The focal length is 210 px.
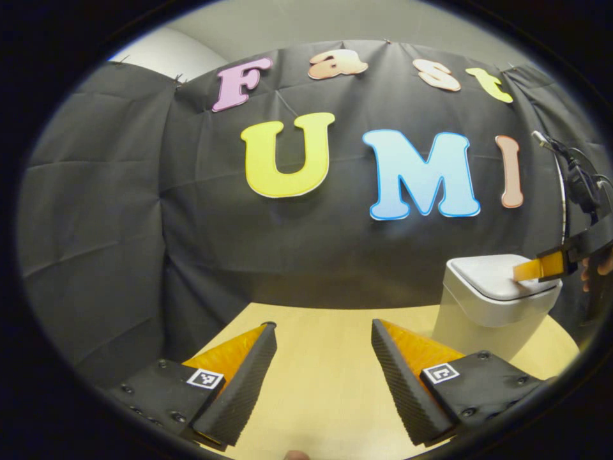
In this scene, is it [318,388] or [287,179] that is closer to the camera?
[318,388]

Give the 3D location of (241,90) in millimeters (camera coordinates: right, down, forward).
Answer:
(-282, -652, 625)

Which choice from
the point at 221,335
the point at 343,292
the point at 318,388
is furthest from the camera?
the point at 343,292

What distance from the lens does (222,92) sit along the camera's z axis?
648mm

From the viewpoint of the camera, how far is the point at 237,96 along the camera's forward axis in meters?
0.638

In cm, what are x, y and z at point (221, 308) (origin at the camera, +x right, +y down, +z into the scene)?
(-41.1, 41.9, 84.6)

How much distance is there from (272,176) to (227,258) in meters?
0.403

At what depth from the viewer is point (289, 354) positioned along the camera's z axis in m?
0.474

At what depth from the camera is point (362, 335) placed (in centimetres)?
53.3

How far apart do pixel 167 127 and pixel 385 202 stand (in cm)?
108.7

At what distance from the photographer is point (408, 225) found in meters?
0.592

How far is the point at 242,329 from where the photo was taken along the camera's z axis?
23.64 inches

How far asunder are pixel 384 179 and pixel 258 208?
1.419 ft

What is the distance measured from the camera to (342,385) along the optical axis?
1.115 ft

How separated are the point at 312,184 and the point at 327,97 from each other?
1.204 ft

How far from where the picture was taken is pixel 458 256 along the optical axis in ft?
1.851

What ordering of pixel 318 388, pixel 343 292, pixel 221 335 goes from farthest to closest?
1. pixel 343 292
2. pixel 221 335
3. pixel 318 388

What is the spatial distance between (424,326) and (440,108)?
2.796 feet

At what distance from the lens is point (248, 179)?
68.3cm

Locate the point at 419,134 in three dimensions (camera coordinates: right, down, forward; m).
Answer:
(0.362, -0.359, 0.525)

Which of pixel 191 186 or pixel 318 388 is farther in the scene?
pixel 191 186

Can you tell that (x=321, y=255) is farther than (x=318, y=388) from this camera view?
Yes

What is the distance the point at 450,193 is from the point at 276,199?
579 mm
